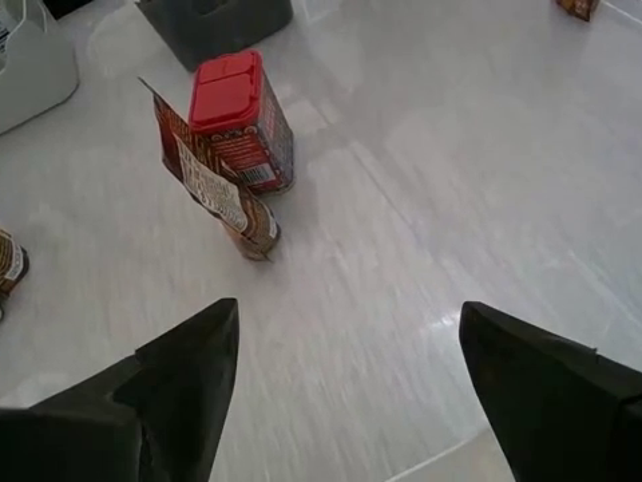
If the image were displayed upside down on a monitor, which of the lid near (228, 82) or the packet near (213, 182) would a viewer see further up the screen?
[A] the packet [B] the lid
[A]
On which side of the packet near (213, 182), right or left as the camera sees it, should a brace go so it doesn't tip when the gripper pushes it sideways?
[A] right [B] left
[B]
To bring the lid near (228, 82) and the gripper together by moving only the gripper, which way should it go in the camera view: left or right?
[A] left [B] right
[A]
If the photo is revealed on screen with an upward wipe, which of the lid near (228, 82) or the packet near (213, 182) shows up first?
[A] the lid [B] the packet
[B]
